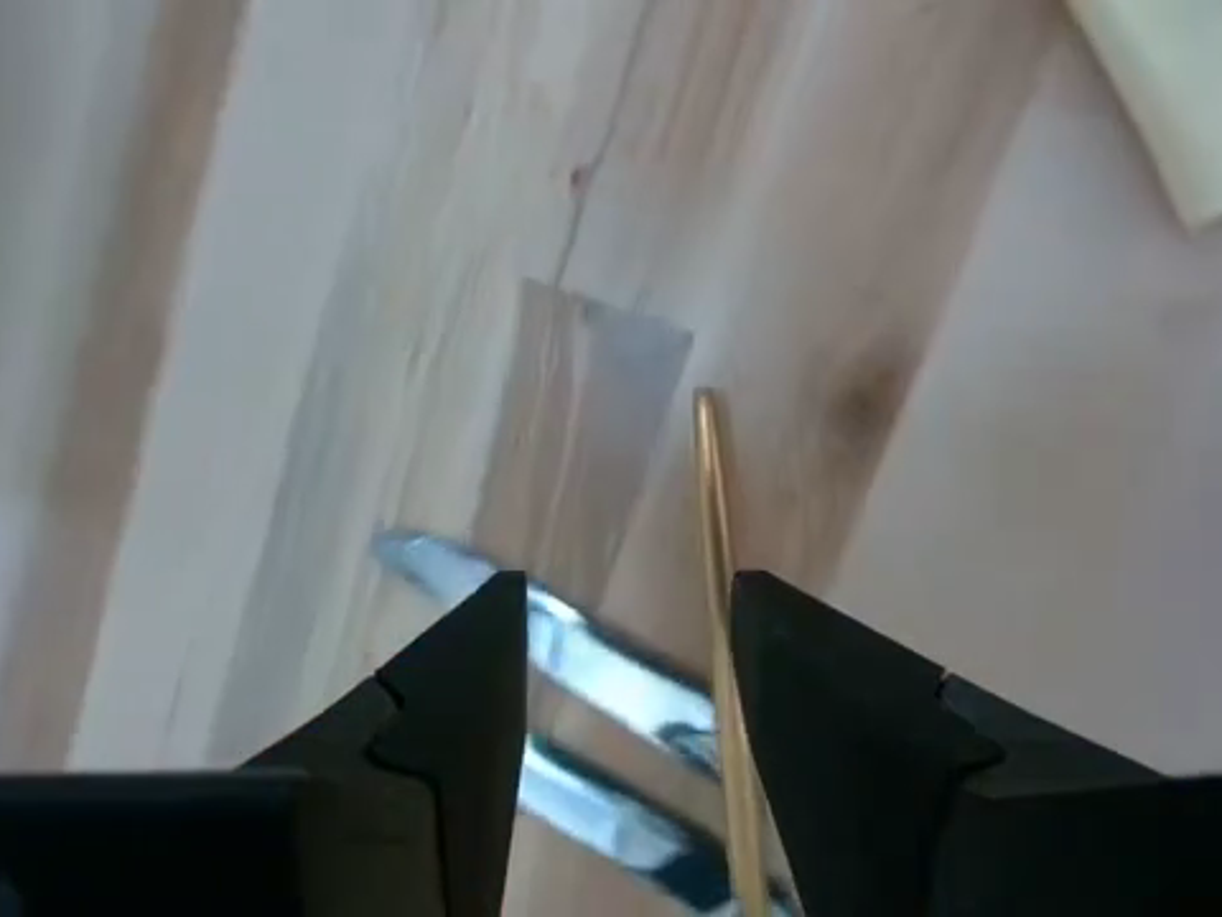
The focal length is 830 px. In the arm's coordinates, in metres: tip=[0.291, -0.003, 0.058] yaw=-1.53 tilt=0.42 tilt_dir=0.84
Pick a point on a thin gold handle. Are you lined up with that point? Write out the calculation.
Thin gold handle: at (714, 551)
Spot straight below the gripper: (704, 536)
Gap right in the picture ~ 0.003 m
Gap up in the picture ~ -0.003 m
Picture right, in the arm's axes = (cos(yaw), sin(yaw)) = (cos(-1.53), sin(-1.53)) = (0.041, -0.999)
Picture up, in the arm's axes = (-sin(yaw), cos(yaw)) = (0.999, 0.041)
Move = gap right * picture right + gap up * picture up = 0.003 * (0.041, -0.999) + (-0.003) * (0.999, 0.041) = (-0.003, -0.003) m
Goal = tip + move = (0.291, -0.003) + (-0.003, -0.003) = (0.288, -0.006) m
Distance to move = sqrt((-0.003)**2 + (-0.003)**2) = 0.004 m
Lined up (within 0.02 m)? 0.004 < 0.02, so yes
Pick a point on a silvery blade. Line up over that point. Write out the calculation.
Silvery blade: at (586, 655)
Spot straight below the gripper: (704, 536)
Gap right in the picture ~ -0.025 m
Gap up in the picture ~ -0.028 m
Picture right, in the arm's axes = (cos(yaw), sin(yaw)) = (cos(-1.53), sin(-1.53)) = (0.041, -0.999)
Picture up, in the arm's axes = (-sin(yaw), cos(yaw)) = (0.999, 0.041)
Move = gap right * picture right + gap up * picture up = -0.025 * (0.041, -0.999) + (-0.028) * (0.999, 0.041) = (-0.029, 0.024) m
Goal = tip + move = (0.291, -0.003) + (-0.029, 0.024) = (0.262, 0.021) m
Distance to move = sqrt((-0.029)**2 + 0.024**2) = 0.038 m
Lined up already (within 0.02 m)? 0.038 >= 0.02, so no
